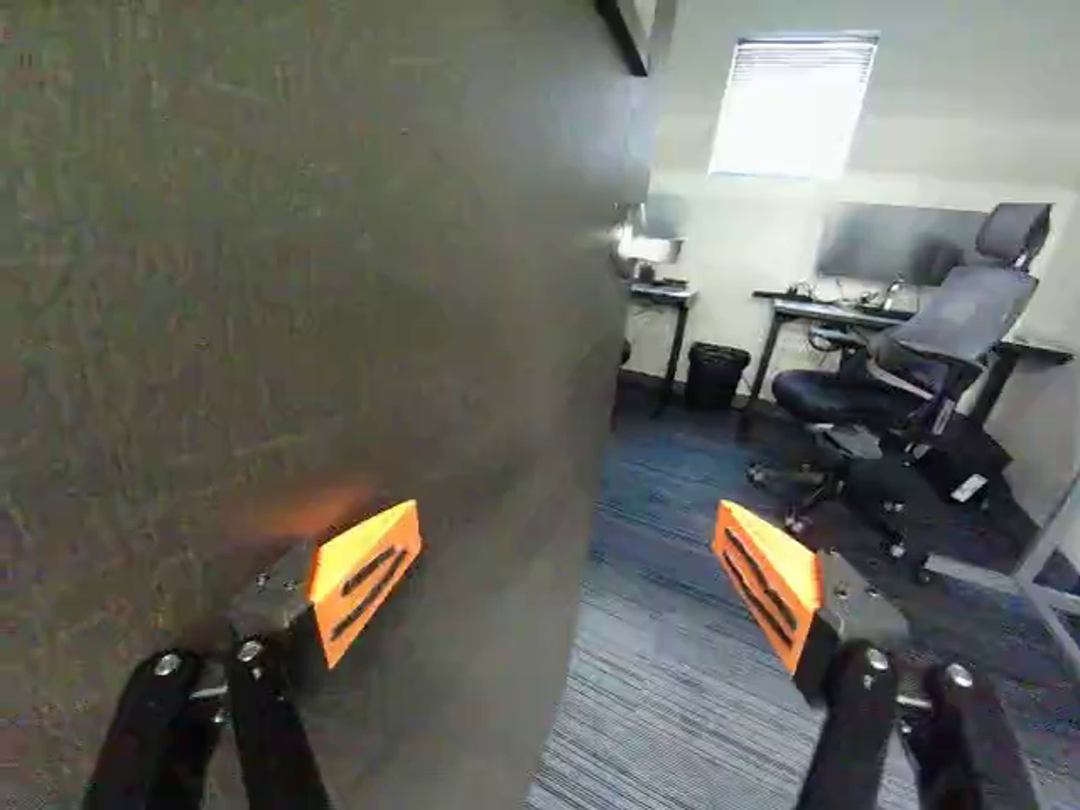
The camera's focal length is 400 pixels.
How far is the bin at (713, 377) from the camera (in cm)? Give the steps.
True size ≈ 30.5 cm
Edge pixels: (688, 375), (737, 379)
Apparent size = √((737 - 688)² + (379 - 375)²) = 49 px
Depth = focal length × true size / apparent size = 400 × 30.5 / 49 = 249.0 cm
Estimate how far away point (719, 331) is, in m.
2.696
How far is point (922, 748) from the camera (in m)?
0.098
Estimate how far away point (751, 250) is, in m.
2.442
